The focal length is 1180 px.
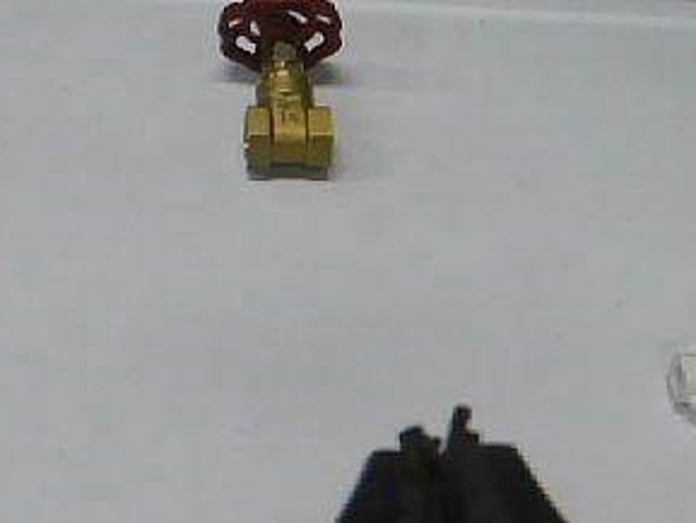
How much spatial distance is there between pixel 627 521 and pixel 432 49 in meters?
0.250

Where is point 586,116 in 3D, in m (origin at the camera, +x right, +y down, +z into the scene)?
(0.108, -0.065, 0.528)

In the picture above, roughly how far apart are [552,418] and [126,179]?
191 mm

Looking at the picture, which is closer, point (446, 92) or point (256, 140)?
point (256, 140)

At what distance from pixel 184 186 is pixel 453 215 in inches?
4.26

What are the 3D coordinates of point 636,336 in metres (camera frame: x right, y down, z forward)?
(0.110, 0.029, 0.445)

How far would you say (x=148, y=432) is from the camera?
397 millimetres

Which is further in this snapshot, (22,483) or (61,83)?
(61,83)

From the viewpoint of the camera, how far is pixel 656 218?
0.489 metres

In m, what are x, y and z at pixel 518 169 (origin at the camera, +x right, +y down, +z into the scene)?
(0.073, -0.039, 0.501)

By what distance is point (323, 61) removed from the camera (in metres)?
0.533

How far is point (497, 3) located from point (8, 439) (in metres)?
0.318

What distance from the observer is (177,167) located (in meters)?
0.480

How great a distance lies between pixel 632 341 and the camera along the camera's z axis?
17.45 inches

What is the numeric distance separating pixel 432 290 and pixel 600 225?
8.3 cm

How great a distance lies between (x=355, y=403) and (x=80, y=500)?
96mm

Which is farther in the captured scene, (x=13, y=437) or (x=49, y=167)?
(x=49, y=167)

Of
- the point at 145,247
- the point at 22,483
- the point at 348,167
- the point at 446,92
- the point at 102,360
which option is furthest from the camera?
the point at 446,92

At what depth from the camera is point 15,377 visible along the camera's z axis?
40.6 cm

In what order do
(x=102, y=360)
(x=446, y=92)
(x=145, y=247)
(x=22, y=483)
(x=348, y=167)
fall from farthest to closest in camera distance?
(x=446, y=92), (x=348, y=167), (x=145, y=247), (x=102, y=360), (x=22, y=483)

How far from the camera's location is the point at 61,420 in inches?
15.62

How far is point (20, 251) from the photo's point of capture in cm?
44.3

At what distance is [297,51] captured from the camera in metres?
0.500
